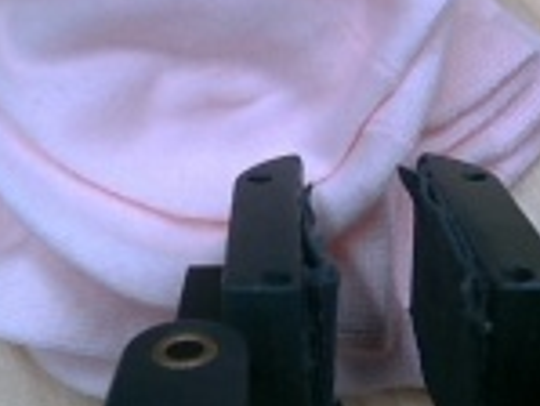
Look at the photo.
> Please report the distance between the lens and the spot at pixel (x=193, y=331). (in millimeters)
~66 mm.
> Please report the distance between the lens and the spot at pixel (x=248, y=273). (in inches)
~2.7 in.
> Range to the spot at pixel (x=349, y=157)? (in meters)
~0.096 m.
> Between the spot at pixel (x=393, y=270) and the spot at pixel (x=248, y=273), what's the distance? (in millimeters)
~37 mm.
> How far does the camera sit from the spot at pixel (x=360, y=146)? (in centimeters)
~9.7 cm.
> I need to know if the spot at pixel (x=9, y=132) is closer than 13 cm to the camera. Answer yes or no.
Yes.
